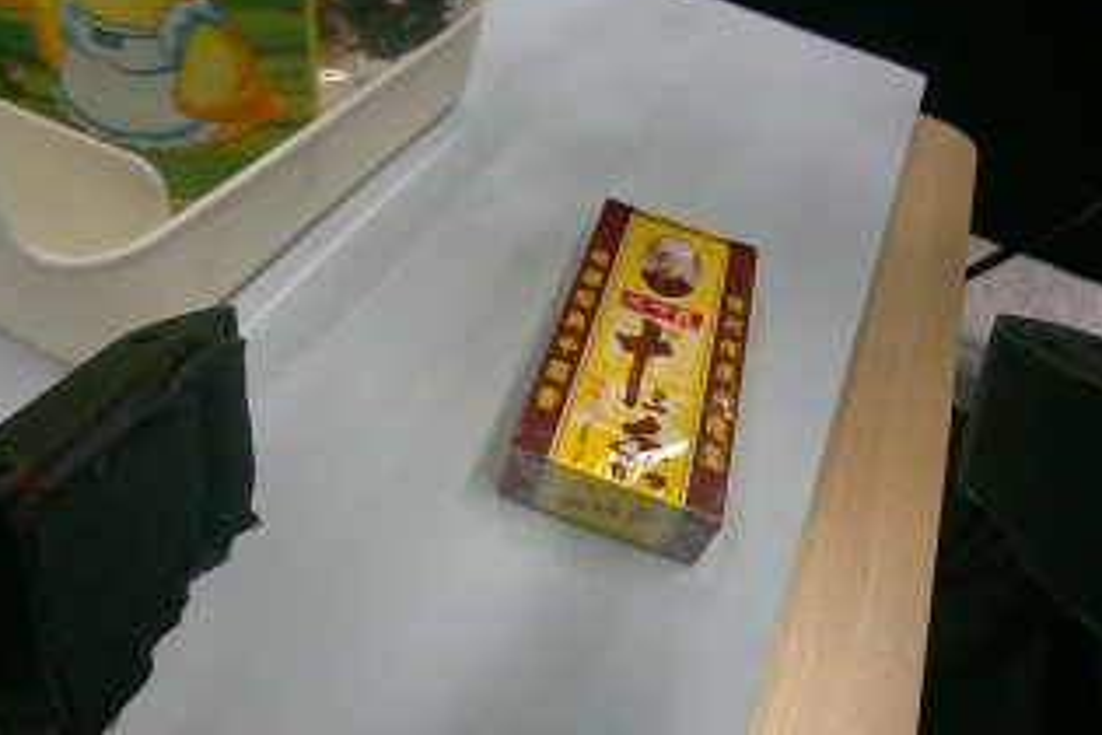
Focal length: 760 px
**Question:** i need the depth for the box near (624, 432)
[1] 100 millimeters
[2] 48 millimeters
[3] 428 millimeters
[4] 207 millimeters
**Answer:** [4] 207 millimeters

**Question:** Could you tell me whether the box near (624, 432) would fit into a gap 90 millimeters wide?
[1] Yes
[2] No
**Answer:** [1] Yes

